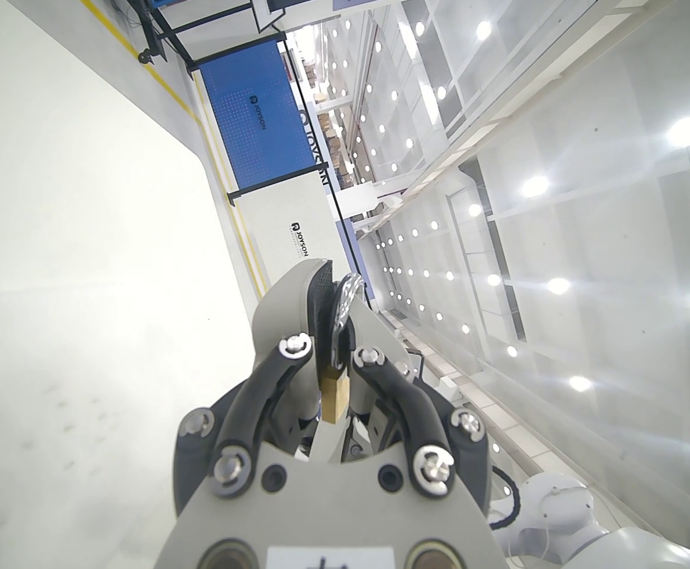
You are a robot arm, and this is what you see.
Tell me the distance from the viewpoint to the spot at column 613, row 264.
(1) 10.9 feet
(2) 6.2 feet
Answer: 1
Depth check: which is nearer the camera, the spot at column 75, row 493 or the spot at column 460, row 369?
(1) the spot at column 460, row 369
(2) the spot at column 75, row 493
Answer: 2
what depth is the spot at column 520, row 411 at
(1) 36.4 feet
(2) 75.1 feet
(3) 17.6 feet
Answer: 3
